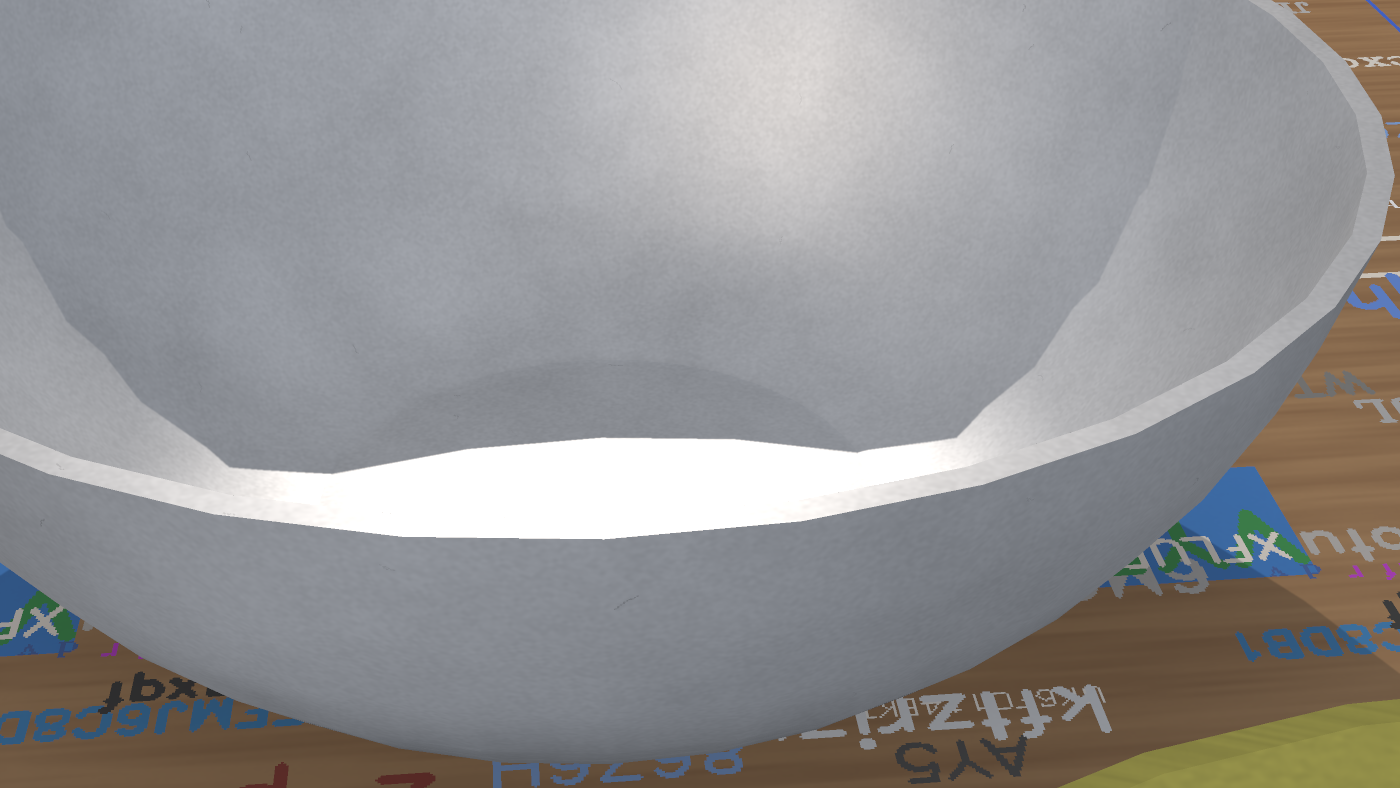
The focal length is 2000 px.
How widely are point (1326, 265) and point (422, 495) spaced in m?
0.129

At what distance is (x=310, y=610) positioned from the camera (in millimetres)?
178

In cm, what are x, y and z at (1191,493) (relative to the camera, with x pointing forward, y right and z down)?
(20.4, 5.0, 1.0)

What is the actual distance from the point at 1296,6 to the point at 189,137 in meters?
0.267

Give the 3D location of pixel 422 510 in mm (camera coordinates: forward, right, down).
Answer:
(281, -39, 16)

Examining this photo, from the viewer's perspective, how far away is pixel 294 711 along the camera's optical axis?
8.08 inches

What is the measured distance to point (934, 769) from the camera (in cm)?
24.2

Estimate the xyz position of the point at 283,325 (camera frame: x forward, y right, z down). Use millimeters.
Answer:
(307, -64, -11)

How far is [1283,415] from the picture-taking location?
1.015ft

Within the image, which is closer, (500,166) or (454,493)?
(454,493)

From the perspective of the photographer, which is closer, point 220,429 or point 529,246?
point 220,429

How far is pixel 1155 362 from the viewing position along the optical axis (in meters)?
0.267

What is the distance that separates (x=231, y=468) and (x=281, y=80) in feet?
0.228

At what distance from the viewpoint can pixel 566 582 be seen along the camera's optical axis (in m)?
0.171

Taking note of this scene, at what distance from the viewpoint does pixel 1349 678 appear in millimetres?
256

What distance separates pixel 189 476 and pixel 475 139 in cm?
8.3

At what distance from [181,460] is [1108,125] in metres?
0.142

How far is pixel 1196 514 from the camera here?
11.30 inches

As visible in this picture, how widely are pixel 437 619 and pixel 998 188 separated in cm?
15.8

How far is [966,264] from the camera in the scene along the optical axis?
30.7 cm

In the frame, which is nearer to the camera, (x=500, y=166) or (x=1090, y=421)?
(x=1090, y=421)
